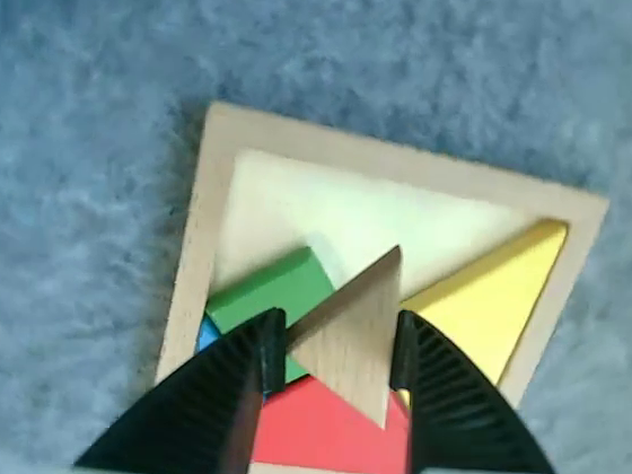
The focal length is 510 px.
The tray at x=200, y=242 — depth? Use inches. Reply in plain English.
=> About 5 inches.
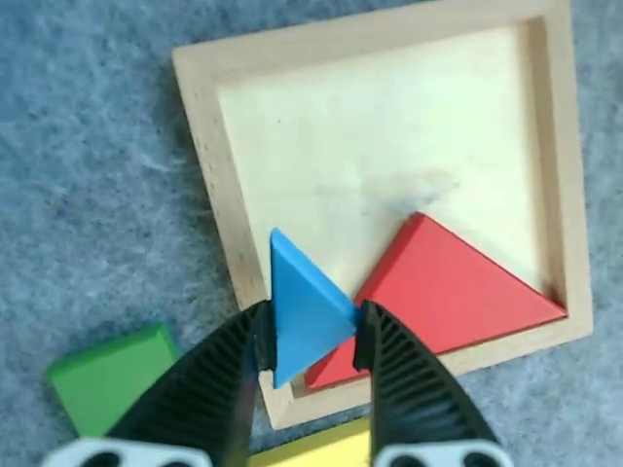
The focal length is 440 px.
The square wooden tray at x=205, y=165 — depth? Use inches. Reply in plain English.
=> About 5 inches.
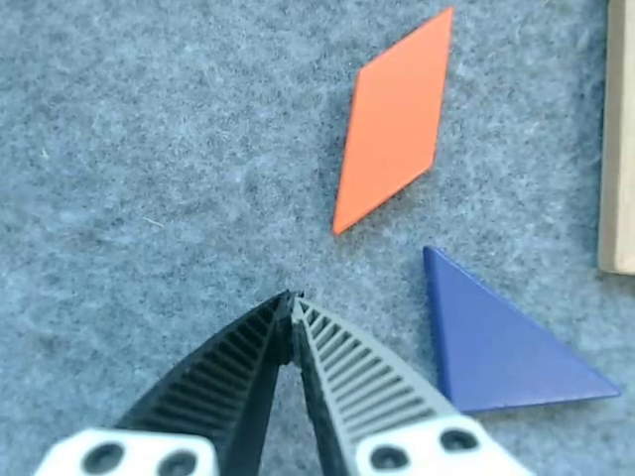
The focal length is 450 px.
The dark blue triangle at x=496, y=347 — depth? Use inches. Reply in plain English.
=> About 5 inches.
